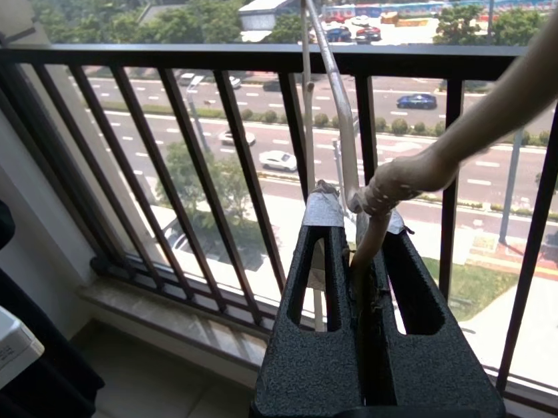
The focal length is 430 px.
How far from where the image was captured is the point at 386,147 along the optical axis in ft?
2.263

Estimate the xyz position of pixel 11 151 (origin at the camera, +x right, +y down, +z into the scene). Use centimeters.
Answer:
(-68.7, -14.9, 115.9)

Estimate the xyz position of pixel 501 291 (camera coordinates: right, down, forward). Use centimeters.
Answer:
(40.8, 15.2, 75.4)

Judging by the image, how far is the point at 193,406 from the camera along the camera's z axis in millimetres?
1483

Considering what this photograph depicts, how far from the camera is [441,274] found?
2.491ft

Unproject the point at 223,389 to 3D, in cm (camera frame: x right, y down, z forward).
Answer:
(-18.9, 62.8, 150.3)

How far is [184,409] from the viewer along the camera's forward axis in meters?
1.484

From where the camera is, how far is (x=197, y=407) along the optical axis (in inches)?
58.07

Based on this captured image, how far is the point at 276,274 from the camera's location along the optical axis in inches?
42.02

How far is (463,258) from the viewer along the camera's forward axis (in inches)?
29.50

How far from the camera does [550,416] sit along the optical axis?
859 millimetres

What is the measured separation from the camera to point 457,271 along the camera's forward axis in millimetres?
772
